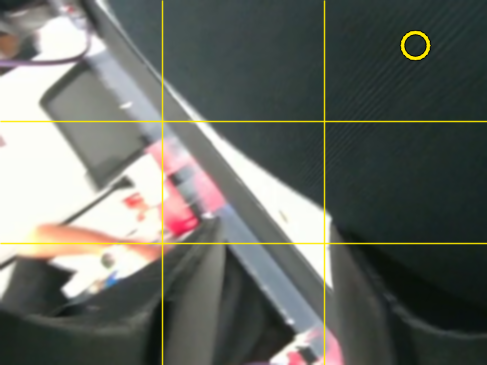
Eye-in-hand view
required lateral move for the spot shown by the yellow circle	right
